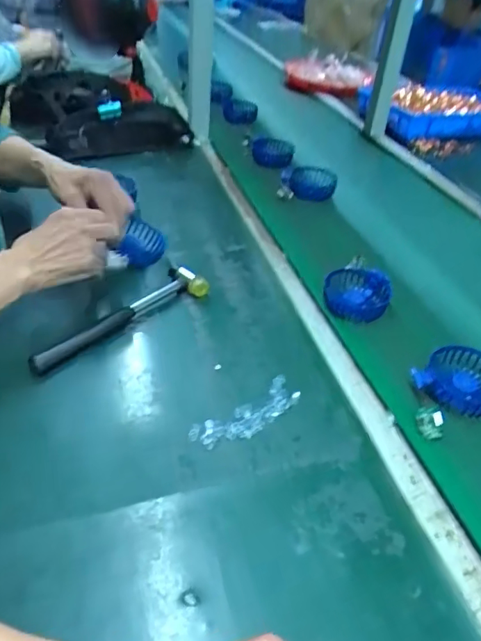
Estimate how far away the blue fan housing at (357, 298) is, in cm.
67.0
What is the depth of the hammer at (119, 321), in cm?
60.6
